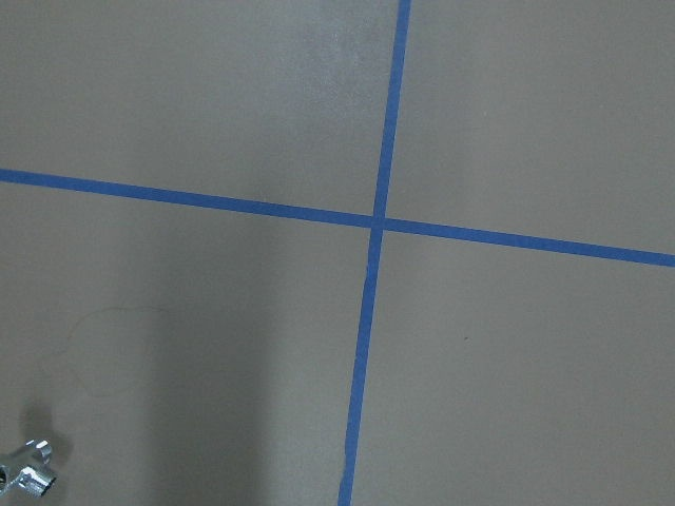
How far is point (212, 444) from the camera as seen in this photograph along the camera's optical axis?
380 millimetres

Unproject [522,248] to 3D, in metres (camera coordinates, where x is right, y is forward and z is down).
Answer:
(0.152, 0.401, -0.002)

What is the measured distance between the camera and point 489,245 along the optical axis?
400mm

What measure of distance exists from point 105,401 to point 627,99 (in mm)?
494

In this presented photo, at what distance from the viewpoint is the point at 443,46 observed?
0.41m

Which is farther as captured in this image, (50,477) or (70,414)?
(70,414)

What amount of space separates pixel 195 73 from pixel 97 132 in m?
0.09

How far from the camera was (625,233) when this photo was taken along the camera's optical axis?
40.5 cm

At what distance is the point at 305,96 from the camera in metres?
0.40

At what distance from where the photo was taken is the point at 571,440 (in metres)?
0.39

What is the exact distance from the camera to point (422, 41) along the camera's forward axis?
40.9 cm

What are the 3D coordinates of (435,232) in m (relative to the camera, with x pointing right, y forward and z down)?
(0.080, 0.399, -0.015)

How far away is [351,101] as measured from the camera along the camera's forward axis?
40.4 cm

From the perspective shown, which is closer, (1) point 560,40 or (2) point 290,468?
(2) point 290,468

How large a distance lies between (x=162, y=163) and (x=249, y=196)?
2.94 inches

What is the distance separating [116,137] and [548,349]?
391 mm

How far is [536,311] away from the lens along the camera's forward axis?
39.8cm

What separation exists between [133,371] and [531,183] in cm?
35.5

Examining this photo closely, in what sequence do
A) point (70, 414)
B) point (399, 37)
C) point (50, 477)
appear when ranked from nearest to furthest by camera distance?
1. point (50, 477)
2. point (70, 414)
3. point (399, 37)

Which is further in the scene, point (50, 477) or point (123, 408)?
point (123, 408)

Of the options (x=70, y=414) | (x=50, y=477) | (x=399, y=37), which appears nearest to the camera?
(x=50, y=477)

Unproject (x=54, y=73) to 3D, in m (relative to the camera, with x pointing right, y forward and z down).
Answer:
(-0.231, 0.395, -0.145)

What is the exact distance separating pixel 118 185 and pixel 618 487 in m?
0.47
